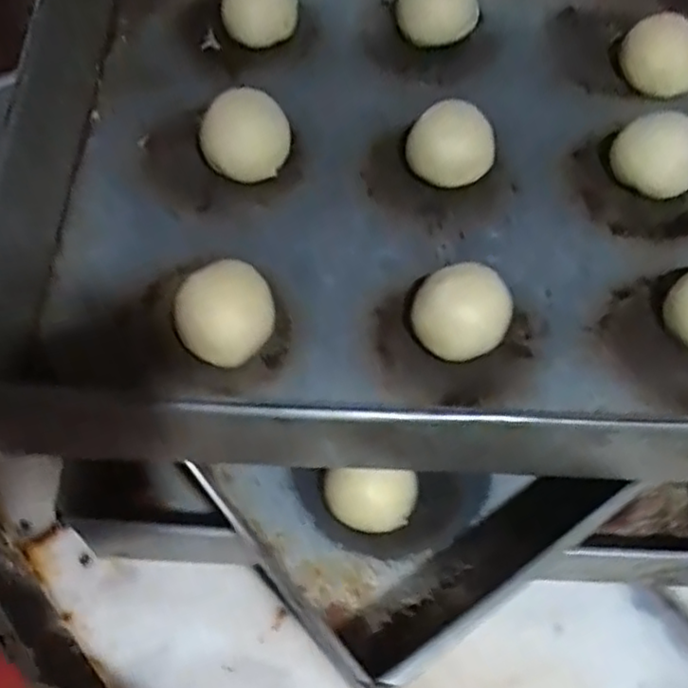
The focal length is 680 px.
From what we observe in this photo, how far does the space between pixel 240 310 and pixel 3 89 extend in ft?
0.688

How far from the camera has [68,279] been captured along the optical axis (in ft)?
1.122

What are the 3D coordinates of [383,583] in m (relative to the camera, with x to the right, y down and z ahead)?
(0.021, 0.127, 0.340)

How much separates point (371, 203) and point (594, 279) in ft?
0.414

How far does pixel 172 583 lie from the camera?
0.463m

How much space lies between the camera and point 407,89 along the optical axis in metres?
0.460

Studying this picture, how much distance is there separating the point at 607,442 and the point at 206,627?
31.7cm

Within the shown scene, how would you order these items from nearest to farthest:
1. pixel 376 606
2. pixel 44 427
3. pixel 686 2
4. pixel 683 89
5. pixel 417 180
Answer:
pixel 44 427
pixel 376 606
pixel 417 180
pixel 683 89
pixel 686 2

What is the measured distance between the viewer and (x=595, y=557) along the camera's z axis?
1.203ft

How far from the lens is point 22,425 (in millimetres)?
266

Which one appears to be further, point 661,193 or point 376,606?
point 661,193

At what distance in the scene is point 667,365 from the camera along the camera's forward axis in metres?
0.344

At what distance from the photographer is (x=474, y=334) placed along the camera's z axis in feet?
1.077

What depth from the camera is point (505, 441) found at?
0.271 m

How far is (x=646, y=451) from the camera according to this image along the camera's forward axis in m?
0.274

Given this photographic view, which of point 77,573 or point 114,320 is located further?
point 77,573

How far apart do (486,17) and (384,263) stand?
8.28 inches

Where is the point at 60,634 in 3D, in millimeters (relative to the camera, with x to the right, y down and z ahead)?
(-206, 209, 455)

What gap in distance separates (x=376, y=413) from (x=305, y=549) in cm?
14.1

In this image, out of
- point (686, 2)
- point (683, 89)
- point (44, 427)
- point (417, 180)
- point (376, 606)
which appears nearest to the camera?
point (44, 427)

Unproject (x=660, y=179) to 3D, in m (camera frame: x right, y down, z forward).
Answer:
(0.171, -0.083, 0.401)

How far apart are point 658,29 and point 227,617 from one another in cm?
45.4
